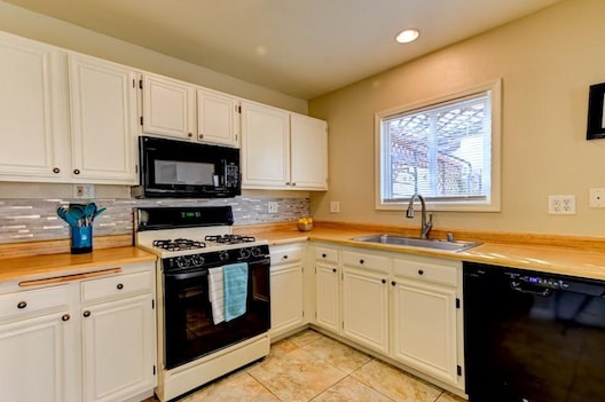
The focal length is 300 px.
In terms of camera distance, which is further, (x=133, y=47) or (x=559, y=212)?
(x=133, y=47)

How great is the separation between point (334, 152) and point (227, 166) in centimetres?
133

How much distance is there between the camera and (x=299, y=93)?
3442 mm

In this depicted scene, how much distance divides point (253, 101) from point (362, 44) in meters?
1.16

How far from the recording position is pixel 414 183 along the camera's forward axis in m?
2.76

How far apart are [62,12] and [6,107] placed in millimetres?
773

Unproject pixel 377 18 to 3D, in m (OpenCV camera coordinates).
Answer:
(0.50, -1.22, 2.05)

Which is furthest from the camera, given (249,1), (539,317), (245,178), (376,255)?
(245,178)

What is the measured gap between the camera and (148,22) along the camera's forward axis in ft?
6.74

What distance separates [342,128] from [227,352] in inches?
94.5

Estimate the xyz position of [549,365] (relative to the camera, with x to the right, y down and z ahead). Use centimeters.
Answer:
(124, 83, 151)

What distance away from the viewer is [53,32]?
2.01 metres

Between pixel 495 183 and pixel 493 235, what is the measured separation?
38 centimetres

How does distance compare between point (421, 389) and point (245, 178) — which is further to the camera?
point (245, 178)

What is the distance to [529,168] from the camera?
2.07m

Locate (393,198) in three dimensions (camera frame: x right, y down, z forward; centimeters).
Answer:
(86, -2, 288)

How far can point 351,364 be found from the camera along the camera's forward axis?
7.38 ft

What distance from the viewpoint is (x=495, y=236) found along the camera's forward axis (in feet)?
7.24

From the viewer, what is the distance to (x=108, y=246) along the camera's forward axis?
212cm

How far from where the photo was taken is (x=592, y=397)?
4.55ft

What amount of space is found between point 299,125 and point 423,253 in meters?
1.83

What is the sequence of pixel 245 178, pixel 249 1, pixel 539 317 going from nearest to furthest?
pixel 539 317
pixel 249 1
pixel 245 178

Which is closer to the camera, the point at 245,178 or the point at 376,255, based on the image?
the point at 376,255
